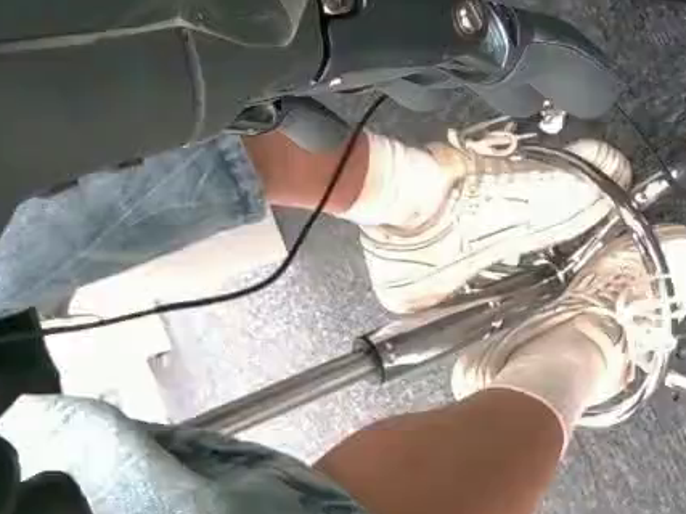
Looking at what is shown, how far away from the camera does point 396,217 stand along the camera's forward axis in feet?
2.168

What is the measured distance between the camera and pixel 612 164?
0.712m

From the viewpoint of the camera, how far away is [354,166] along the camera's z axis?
2.012 ft

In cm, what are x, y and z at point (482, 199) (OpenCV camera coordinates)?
(13.7, -5.5, 67.2)

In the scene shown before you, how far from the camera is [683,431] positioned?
2.824ft

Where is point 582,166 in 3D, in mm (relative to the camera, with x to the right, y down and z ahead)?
(242, -92, 686)

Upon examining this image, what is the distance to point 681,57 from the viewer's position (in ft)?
2.265

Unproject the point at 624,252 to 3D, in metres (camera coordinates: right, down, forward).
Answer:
(0.287, -0.004, 0.685)

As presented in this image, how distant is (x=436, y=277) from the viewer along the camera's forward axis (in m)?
0.685

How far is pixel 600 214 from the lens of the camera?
0.702 metres

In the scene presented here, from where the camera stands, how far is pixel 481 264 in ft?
2.258

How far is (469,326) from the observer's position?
66.5 centimetres
